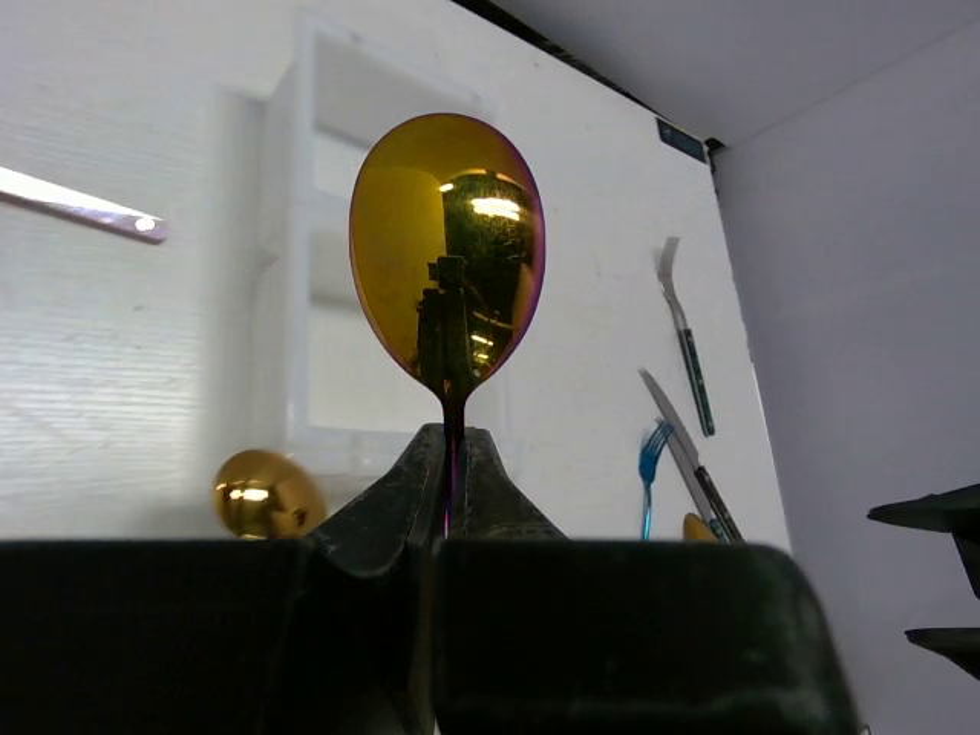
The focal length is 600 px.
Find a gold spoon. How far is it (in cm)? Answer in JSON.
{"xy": [447, 225], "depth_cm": 11.9}
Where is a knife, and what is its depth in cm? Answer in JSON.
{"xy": [709, 504], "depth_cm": 60.3}
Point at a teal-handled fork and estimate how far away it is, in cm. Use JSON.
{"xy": [654, 440], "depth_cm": 56.6}
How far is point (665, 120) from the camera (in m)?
0.737
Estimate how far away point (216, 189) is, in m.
0.352
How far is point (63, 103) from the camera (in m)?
0.309
